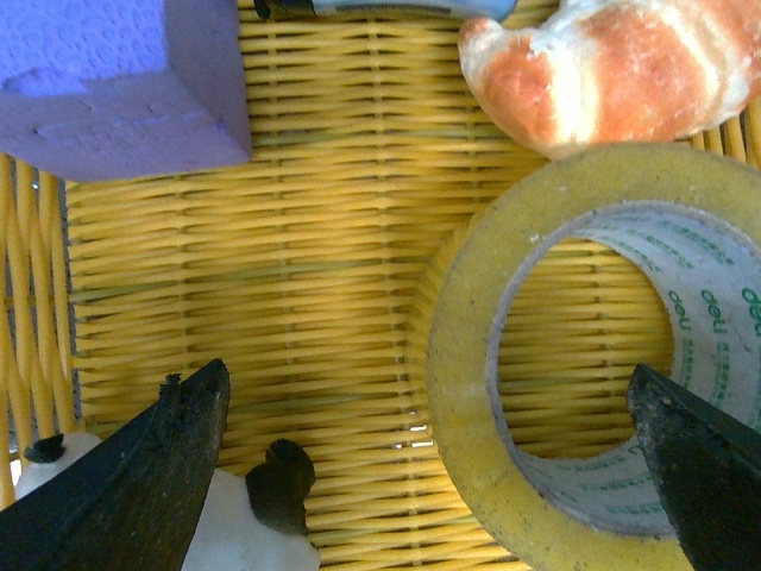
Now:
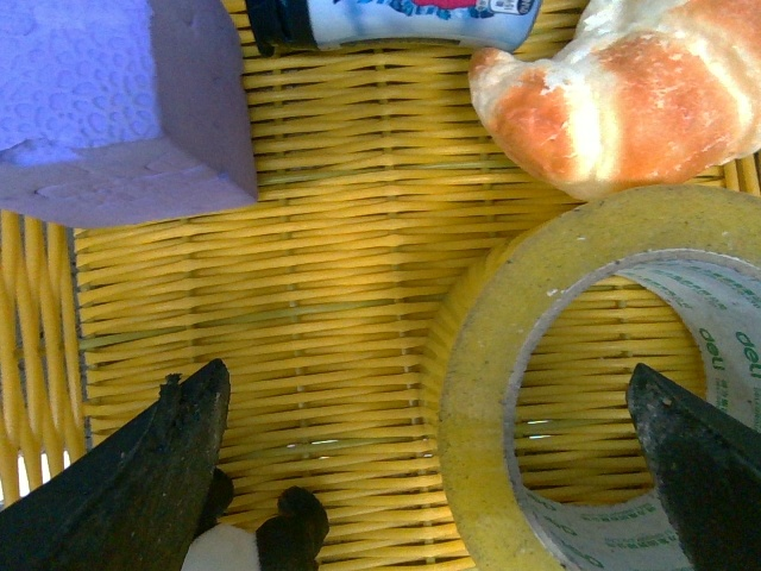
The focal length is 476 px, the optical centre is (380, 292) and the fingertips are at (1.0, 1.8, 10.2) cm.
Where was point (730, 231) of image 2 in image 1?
[697, 186]
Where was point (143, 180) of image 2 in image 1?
[143, 124]
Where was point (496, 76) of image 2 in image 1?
[484, 42]
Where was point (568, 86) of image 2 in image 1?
[552, 51]
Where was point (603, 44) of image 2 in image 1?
[584, 14]
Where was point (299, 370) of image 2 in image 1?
[288, 327]
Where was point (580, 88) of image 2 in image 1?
[563, 53]
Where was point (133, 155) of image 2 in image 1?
[139, 91]
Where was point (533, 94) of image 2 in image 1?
[519, 58]
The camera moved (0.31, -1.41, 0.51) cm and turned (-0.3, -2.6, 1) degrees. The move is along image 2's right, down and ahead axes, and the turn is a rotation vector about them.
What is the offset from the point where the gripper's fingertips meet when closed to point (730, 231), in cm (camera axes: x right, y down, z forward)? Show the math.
Match in image 1: (697, 186)
Lens distortion: small
Without the rotation = (697, 186) rotated by (0.3, 2.6, -1) degrees = (728, 174)
Shift in y = 174 - 231 = -57 px
Pixels from centre = 174 - 292 = -118 px
Depth = (focal length × move down - pixels from centre × move ahead) / shift = (476 × (-1.41) - (-118) × 0.51) / (-57) = (-671.16 - (-60.18)) / (-57) = -610.98 / (-57) = 10.7 cm
Right of the camera = (x - centre x) × depth / focal length = (730 - 380) × 10.7 / 476 = 7.9 cm
Down from the camera = (y - centre y) × depth / focal length = (231 - 292) × 10.7 / 476 = -1.4 cm
Offset = (right, down, depth) - fingertips = (7.9, -1.4, 10.7) - (1.0, 1.8, 10.2) = (6.9, -3.2, 0.5) cm
Is that point where the fingertips would close? no
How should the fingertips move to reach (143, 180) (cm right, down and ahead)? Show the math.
Match in image 1: (143, 124)
Lens distortion: small
Without the rotation = (143, 124) rotated by (0.3, 2.6, -1) degrees = (166, 129)
Shift in y = 129 - 180 = -51 px
Pixels from centre = 129 - 292 = -163 px
Depth = (focal length × move down - pixels from centre × move ahead) / shift = (476 × (-1.41) - (-163) × 0.51) / (-51) = (-671.16 - (-83.13)) / (-51) = -588.03 / (-51) = 11.5 cm
Right of the camera = (x - centre x) × depth / focal length = (143 - 380) × 11.5 / 476 = -5.7 cm
Down from the camera = (y - centre y) × depth / focal length = (180 - 292) × 11.5 / 476 = -2.7 cm
Offset = (right, down, depth) - fingertips = (-5.7, -2.7, 11.5) - (1.0, 1.8, 10.2) = (-6.7, -4.5, 1.3) cm
Is that point where the fingertips would close? no
